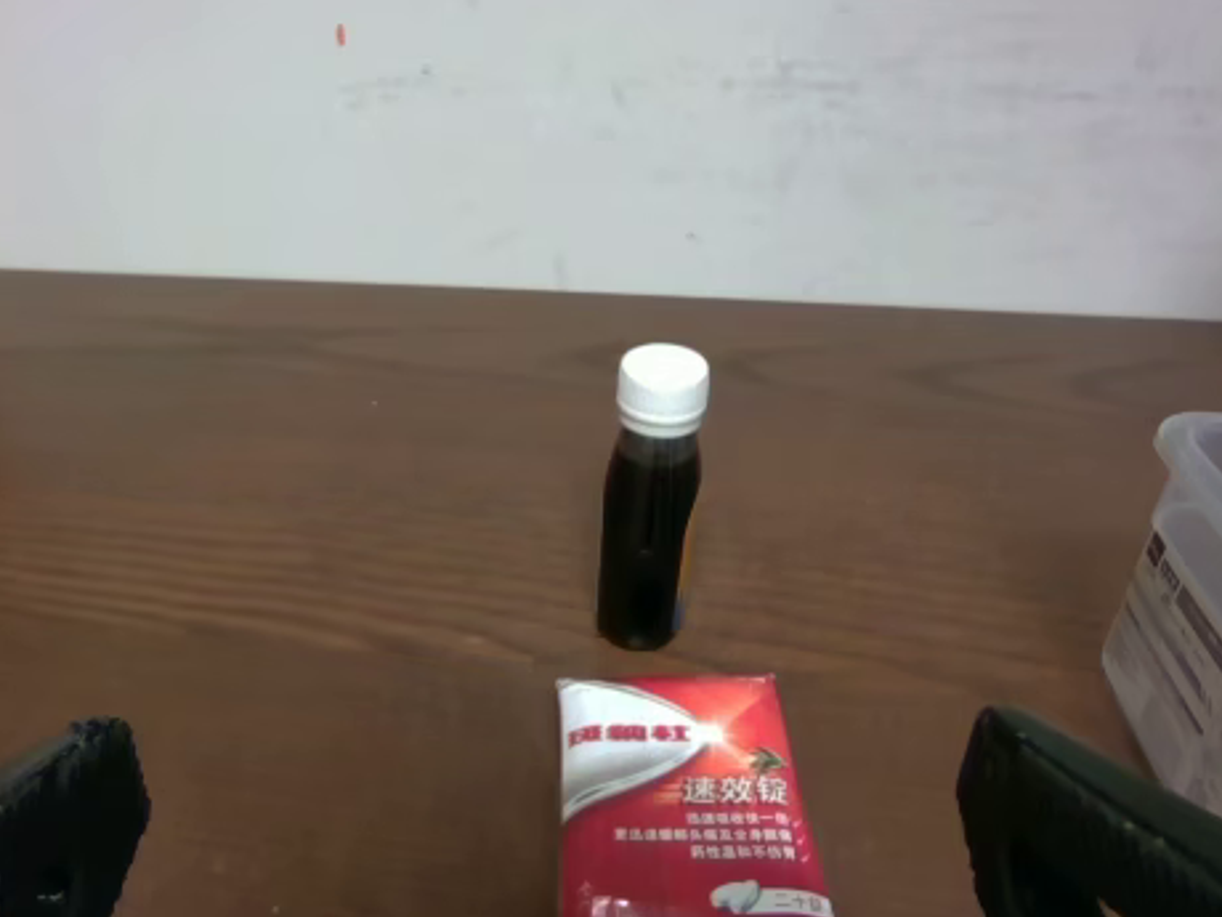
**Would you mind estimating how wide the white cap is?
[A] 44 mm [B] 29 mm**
[B]

